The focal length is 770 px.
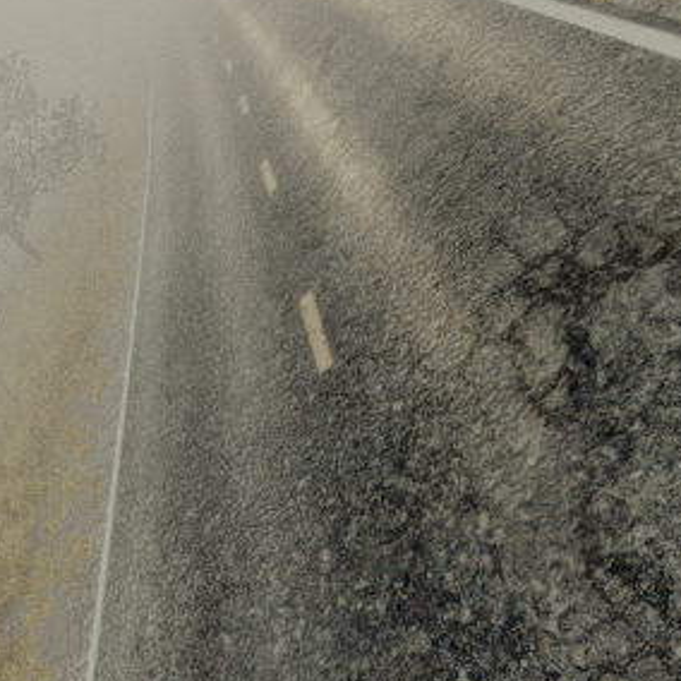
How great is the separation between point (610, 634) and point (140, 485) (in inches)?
242

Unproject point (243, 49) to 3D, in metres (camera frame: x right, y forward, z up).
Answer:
(-2.69, 20.31, 7.63)

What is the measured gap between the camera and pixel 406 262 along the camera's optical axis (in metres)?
7.30

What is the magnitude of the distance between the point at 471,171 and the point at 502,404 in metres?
2.98

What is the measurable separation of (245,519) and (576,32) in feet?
17.8

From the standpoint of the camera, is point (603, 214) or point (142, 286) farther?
point (142, 286)

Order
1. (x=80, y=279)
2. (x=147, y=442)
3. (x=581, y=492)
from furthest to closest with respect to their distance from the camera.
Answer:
(x=80, y=279)
(x=147, y=442)
(x=581, y=492)

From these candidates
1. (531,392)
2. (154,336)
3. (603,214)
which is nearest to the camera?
(531,392)

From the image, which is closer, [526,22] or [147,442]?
[526,22]

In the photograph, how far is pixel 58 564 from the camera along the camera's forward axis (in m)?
9.47

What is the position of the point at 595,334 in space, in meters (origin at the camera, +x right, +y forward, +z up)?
(1.49, 5.13, 0.02)

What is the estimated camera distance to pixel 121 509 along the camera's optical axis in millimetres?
8873

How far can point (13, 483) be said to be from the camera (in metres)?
12.0

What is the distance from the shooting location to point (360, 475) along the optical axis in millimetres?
5823

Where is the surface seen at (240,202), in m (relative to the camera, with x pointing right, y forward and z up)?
(-1.67, 12.28, 2.19)

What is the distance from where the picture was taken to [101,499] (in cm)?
990

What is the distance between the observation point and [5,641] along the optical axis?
950 centimetres

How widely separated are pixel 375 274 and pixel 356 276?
1.00 ft

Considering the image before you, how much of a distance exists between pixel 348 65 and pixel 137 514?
25.5ft

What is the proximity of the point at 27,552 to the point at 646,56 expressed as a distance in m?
9.82

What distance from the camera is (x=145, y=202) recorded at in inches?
752

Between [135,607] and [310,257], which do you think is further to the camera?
[310,257]

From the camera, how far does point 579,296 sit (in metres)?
5.46
